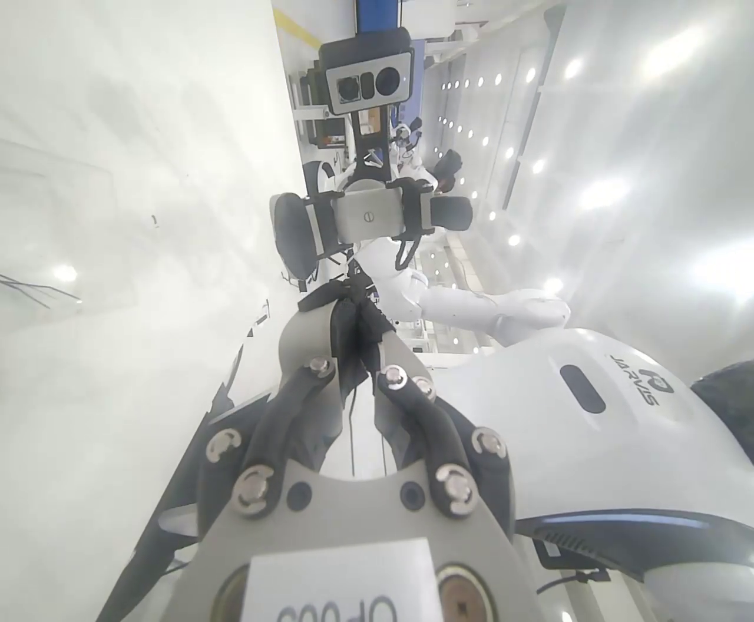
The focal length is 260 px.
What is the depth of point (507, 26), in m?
4.799
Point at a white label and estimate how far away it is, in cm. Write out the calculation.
Position in the image: (389, 582)
Edges: (248, 580), (435, 580)
Apparent span = 435 - 248 = 187 px
True span ≈ 3.2 cm
Depth = focal length * true span / apparent span = 260 * 3.2 / 187 = 4.4 cm
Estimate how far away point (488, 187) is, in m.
6.004
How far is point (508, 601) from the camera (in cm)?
4.8
